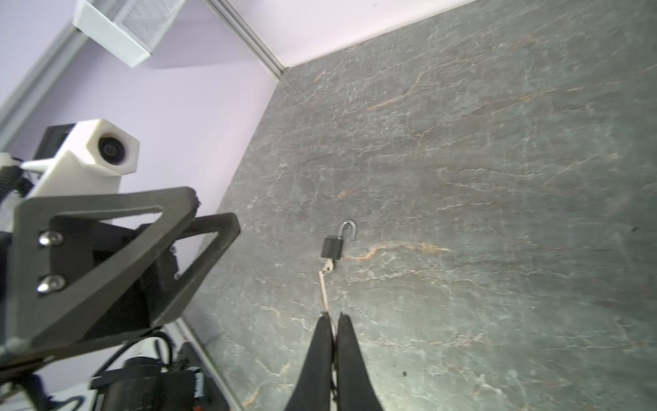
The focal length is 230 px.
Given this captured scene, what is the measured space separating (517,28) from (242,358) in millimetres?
637

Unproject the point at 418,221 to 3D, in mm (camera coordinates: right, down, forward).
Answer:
(113, 29, 304)

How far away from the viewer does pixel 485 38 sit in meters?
0.35

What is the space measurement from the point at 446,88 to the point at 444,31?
0.422ft

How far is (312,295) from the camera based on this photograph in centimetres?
35.5

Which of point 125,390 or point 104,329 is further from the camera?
point 125,390

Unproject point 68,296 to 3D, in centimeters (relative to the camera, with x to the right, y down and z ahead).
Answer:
(-11.0, 3.8, 9.6)

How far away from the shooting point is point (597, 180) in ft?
0.72

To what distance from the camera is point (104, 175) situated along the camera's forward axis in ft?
0.55

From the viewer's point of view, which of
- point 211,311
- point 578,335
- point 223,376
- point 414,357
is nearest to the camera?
point 578,335

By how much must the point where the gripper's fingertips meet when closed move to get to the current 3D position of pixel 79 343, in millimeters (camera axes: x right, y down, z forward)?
(-118, 14, 14)

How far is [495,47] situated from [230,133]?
0.66m

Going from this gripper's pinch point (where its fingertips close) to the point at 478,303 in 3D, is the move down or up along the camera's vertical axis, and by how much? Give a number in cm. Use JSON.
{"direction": "down", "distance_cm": 5.1}

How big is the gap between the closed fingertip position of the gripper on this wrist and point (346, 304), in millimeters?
240

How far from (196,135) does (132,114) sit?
137mm

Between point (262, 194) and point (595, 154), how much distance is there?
52.9 cm

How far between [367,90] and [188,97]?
48.4 centimetres

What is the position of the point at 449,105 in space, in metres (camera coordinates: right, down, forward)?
(0.175, -0.129, 0.345)

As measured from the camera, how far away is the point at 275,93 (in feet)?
2.37

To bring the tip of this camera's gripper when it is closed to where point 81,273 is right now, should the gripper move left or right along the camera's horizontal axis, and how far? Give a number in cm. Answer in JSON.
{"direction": "left", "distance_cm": 11.9}

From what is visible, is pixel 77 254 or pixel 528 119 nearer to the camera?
pixel 77 254

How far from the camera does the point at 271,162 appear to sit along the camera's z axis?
57.8 cm

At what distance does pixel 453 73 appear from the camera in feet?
1.19

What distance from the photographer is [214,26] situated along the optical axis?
648mm

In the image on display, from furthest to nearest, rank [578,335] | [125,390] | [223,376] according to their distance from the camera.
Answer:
[223,376], [125,390], [578,335]

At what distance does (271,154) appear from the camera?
59.1 centimetres

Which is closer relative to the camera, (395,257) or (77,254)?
(77,254)
